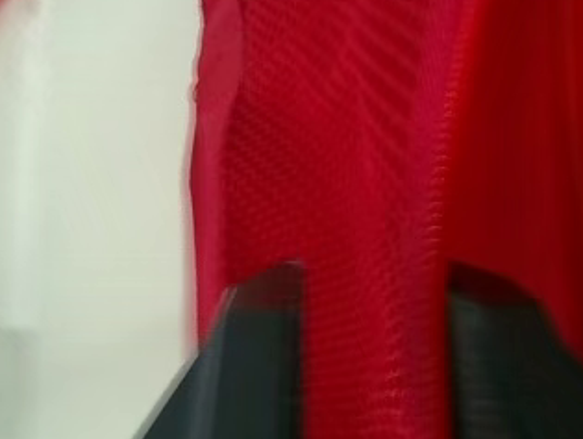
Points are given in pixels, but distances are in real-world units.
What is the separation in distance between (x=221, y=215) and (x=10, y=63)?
32.6 centimetres

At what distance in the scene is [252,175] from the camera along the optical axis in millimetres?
149

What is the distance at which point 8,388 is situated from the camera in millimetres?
343

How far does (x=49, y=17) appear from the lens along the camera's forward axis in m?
0.391

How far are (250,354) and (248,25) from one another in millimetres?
108

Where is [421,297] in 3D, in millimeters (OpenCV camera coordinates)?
(14, 9, 81)

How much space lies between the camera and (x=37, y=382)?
0.319 metres

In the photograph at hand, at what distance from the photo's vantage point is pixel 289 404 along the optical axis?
0.212 feet

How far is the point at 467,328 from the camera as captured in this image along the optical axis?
2.81 inches

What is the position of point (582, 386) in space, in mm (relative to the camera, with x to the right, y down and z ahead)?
(26, 15, 65)

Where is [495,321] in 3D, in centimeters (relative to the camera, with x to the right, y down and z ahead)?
(2.0, 1.0, 7.0)

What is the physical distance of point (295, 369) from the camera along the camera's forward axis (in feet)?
0.220

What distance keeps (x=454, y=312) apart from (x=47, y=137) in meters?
0.323

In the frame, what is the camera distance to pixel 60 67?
14.41 inches

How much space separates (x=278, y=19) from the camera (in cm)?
15.3
